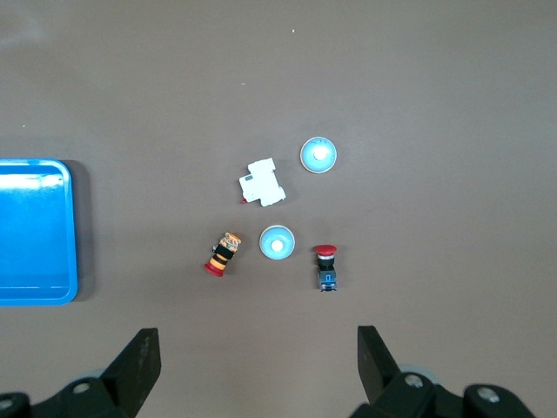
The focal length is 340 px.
- The white plastic breaker block at (262, 183) is how far from the camera?
- Around 58 cm.
- Let me know the depth of the shallow bright-blue plastic tray at (34, 231).
- Roughly 62 cm from the viewpoint.
- What distance is the point at (539, 266) from the camera at?
- Roughly 63 cm.
- How far would I have to move to get from the shallow bright-blue plastic tray at (34, 231) to the white plastic breaker block at (262, 183) in a straight line?
- roughly 44 cm
- Quick one: depth of the point at (30, 349)?
- The camera is 64 cm from the point at (30, 349).
- Find the depth of the point at (531, 363).
- Depth: 65 cm.
